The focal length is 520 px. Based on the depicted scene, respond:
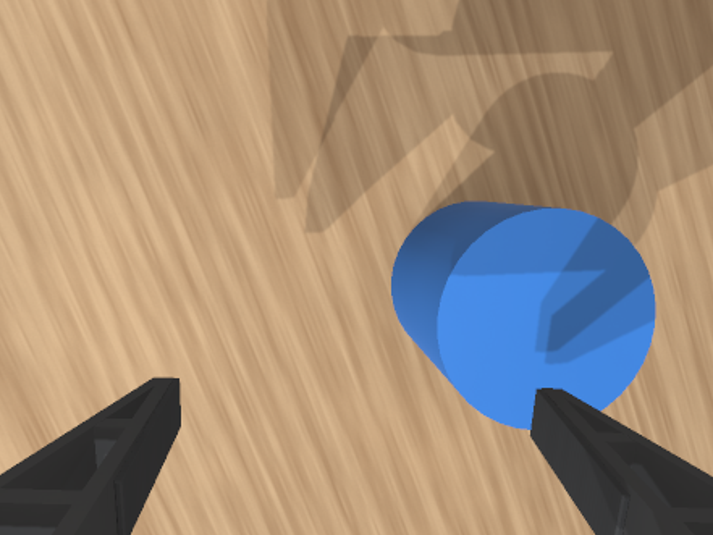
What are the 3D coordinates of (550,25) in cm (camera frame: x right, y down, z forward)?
(6.9, -8.7, 18.7)

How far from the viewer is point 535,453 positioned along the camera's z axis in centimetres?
21.4

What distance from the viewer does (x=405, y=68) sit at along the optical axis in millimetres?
182

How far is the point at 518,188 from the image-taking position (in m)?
0.195

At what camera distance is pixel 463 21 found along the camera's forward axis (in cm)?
18.2

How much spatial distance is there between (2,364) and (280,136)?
127mm

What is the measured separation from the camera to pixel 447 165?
0.190 m

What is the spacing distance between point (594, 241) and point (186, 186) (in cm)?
12.8

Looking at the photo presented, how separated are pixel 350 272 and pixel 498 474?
10.1cm

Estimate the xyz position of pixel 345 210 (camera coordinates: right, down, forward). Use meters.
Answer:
(-0.004, -0.021, 0.187)

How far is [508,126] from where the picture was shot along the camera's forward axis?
0.627 feet

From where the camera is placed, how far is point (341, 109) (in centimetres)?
18.0

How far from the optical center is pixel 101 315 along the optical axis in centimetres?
17.9

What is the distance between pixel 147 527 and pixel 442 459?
115mm
